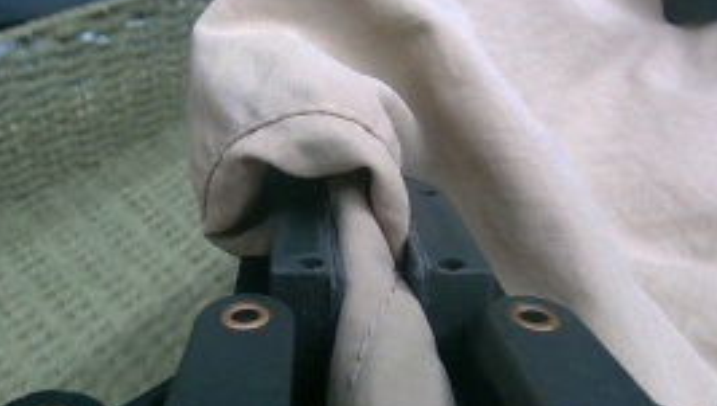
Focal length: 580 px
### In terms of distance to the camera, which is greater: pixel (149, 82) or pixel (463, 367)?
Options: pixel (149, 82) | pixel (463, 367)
pixel (149, 82)

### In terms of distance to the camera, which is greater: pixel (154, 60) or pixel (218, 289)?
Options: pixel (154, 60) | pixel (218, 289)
pixel (154, 60)

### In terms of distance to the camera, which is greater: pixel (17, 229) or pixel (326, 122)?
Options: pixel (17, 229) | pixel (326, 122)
pixel (17, 229)

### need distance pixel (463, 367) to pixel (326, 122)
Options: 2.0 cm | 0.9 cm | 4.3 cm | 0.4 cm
4.3 cm

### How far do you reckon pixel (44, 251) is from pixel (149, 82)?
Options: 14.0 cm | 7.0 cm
14.0 cm

